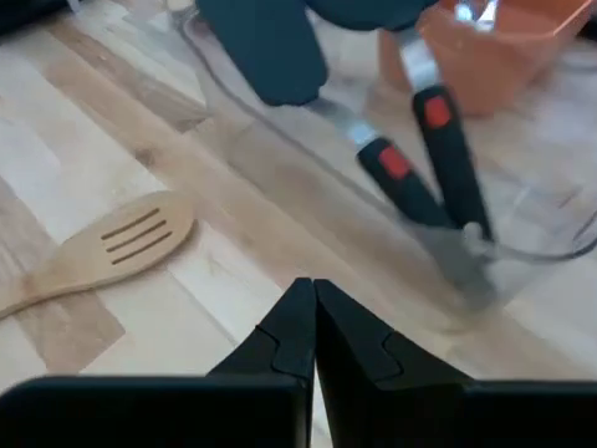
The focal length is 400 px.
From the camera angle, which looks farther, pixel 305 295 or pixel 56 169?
pixel 56 169

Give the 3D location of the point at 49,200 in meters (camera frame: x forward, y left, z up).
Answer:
(0.304, 0.194, 0.018)

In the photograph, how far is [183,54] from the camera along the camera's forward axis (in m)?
0.414

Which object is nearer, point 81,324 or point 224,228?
point 81,324

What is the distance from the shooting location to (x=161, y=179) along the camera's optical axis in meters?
0.315

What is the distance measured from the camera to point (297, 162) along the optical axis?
1.065 ft

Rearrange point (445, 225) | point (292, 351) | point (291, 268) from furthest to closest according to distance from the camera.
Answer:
point (291, 268), point (445, 225), point (292, 351)

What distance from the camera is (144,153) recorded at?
0.332 m

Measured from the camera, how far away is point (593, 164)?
321mm

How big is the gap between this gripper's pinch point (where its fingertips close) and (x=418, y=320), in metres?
0.160

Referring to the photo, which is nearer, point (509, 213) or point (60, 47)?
point (509, 213)

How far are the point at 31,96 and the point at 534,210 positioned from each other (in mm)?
449

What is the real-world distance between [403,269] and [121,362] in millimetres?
184

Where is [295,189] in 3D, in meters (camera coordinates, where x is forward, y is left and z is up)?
(0.308, 0.003, 0.026)

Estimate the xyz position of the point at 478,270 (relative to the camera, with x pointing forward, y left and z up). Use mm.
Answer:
(240, -104, -27)

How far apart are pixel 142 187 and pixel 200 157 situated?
5.3 centimetres

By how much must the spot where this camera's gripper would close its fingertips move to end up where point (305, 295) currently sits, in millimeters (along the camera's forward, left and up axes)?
(-18, 3, 3)

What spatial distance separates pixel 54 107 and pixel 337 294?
1.266 feet

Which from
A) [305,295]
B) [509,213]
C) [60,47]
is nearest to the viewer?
[305,295]

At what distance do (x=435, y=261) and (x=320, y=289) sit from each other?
172 mm

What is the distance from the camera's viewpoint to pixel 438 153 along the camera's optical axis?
261 millimetres

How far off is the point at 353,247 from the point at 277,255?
0.171 ft

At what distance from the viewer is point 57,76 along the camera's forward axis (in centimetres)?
39.6

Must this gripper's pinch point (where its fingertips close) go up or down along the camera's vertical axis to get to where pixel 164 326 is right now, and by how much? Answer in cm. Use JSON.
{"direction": "down", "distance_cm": 4.4}

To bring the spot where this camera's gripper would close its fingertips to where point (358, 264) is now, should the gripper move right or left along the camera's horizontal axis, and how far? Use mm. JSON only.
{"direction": "right", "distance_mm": 35}

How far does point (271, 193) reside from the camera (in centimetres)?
30.7

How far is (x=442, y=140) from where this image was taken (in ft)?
0.854
